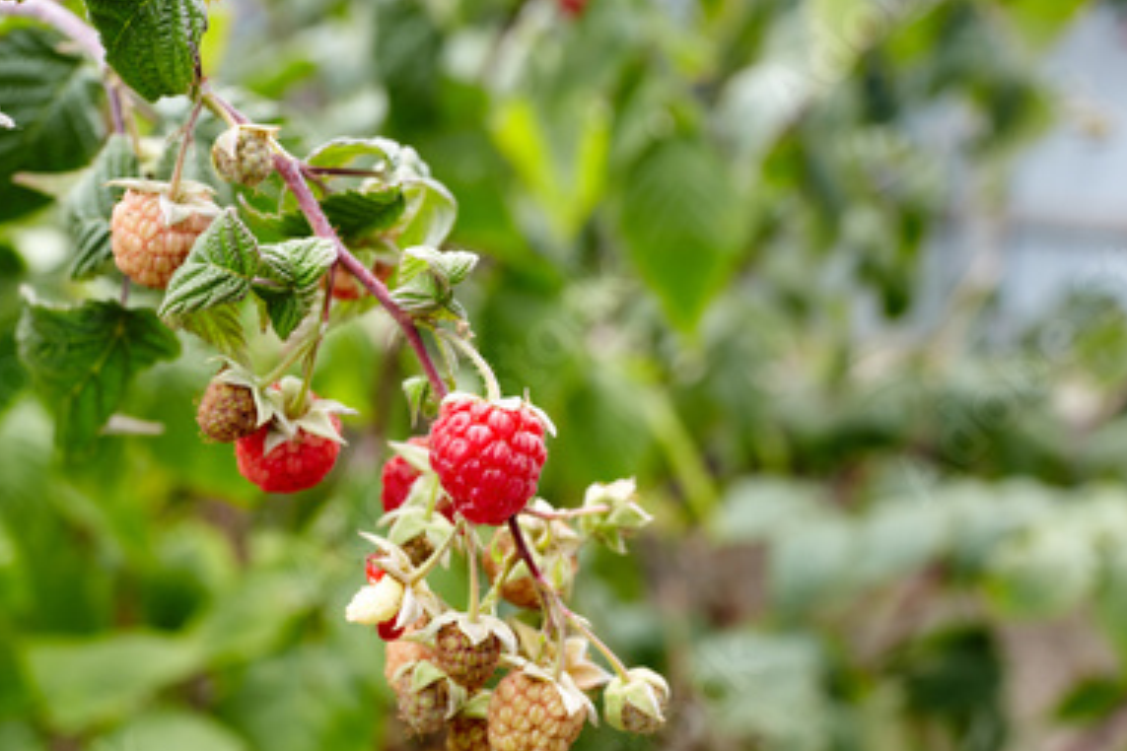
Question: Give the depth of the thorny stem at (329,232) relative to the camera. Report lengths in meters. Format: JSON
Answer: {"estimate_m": 0.249}

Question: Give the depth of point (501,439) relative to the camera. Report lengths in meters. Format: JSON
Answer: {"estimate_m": 0.236}

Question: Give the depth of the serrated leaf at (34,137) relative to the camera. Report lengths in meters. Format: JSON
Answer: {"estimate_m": 0.342}

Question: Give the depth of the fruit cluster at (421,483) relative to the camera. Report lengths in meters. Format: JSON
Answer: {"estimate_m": 0.271}

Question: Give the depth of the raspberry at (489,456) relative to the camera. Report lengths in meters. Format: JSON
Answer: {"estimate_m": 0.234}

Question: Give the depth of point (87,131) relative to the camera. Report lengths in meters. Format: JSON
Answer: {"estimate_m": 0.342}

